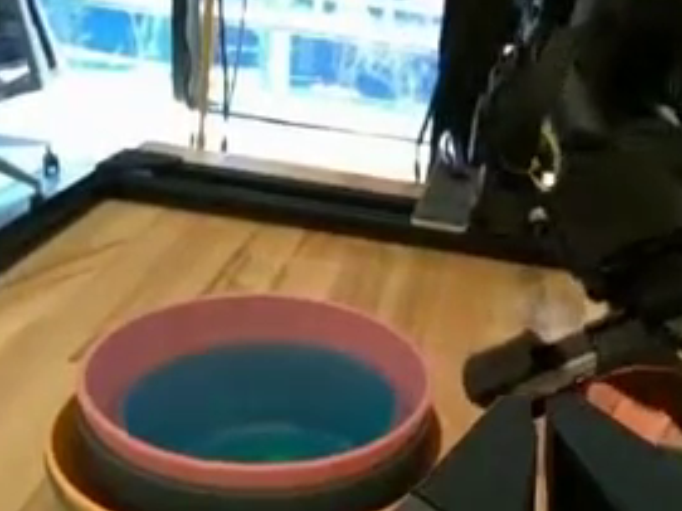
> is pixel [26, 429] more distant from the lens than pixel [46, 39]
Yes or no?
No.
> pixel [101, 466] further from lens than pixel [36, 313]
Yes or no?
No.
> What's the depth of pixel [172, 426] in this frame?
About 39.9 centimetres.
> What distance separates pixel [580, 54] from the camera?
About 30.0 centimetres.
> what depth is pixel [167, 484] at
About 30.2 centimetres.
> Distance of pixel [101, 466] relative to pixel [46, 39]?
About 237.6 centimetres.
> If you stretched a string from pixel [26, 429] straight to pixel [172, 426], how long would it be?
About 11.5 centimetres.
